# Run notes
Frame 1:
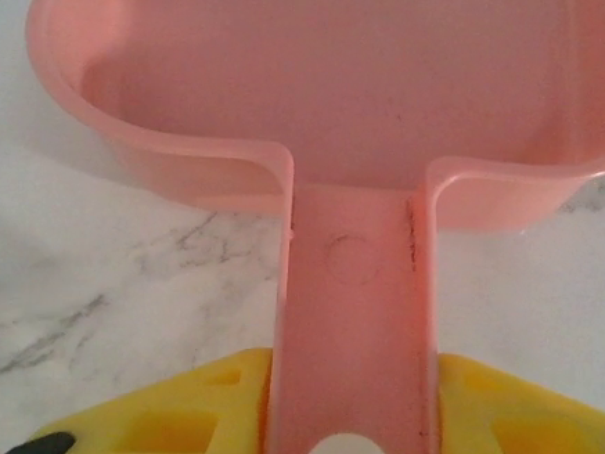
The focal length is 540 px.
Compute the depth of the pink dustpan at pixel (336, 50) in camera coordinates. 14.4 centimeters
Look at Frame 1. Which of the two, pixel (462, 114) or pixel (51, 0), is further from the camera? pixel (462, 114)
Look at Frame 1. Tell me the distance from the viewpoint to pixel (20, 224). 12.9 centimeters
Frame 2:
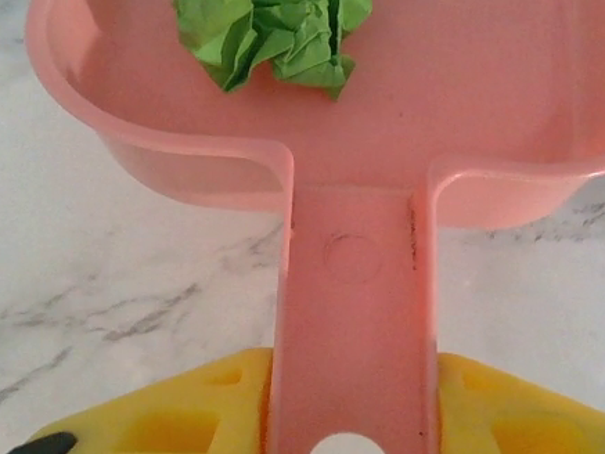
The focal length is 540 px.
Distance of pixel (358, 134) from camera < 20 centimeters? yep
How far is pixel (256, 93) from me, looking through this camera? 14.1 centimeters
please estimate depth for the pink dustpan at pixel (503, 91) 14.3 centimeters
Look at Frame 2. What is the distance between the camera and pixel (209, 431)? 7.1 centimeters
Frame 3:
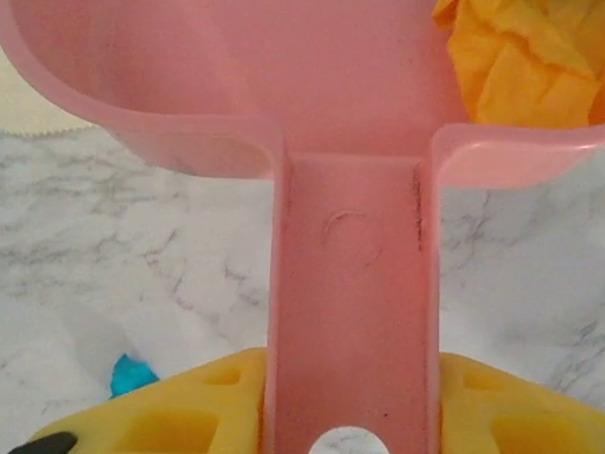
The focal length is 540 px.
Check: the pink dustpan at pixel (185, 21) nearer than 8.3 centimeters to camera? nope
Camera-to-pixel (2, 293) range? 35.5 centimeters
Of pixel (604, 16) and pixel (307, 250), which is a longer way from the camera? pixel (604, 16)
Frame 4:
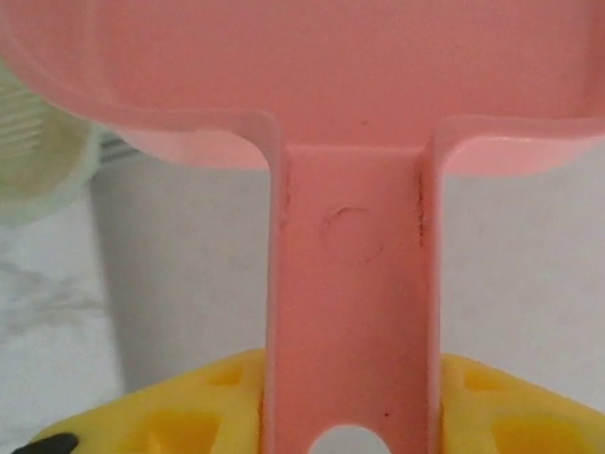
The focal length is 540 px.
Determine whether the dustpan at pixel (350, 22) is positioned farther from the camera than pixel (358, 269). yep
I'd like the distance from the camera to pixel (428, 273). 8.3 centimeters
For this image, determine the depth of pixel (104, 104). 9.0 centimeters
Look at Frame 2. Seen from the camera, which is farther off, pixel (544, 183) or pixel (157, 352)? pixel (157, 352)
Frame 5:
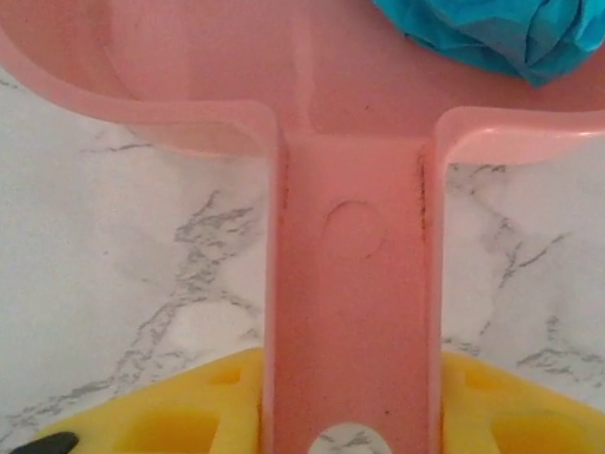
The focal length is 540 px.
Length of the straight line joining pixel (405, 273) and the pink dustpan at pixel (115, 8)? 9.1 centimeters
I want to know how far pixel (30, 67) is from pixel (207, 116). 3.1 centimeters
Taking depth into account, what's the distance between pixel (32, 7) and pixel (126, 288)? 5.9 centimeters
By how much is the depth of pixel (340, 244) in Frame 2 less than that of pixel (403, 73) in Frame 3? 3.9 centimeters
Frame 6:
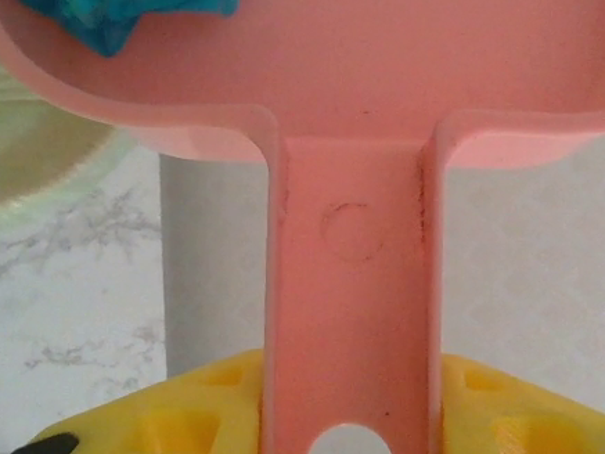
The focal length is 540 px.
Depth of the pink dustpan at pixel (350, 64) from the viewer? 11.9 centimeters
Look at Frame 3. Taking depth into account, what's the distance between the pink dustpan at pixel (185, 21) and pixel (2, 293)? 28.7 centimeters
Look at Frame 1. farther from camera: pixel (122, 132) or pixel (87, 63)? pixel (87, 63)
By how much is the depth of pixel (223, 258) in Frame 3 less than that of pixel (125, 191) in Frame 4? 45.7 centimeters
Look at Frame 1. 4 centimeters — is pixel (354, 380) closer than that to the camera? nope
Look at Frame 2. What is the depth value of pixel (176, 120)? 13.7 centimeters
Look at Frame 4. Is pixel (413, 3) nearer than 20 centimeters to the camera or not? yep
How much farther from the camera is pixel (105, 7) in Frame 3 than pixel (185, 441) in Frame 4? 5.8 centimeters
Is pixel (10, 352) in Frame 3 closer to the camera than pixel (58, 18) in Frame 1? nope
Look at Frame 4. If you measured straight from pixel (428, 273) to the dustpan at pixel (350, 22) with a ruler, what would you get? 7.0 centimeters
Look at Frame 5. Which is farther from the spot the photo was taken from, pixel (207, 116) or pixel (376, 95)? pixel (376, 95)
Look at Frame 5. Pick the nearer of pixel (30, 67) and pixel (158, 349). pixel (30, 67)
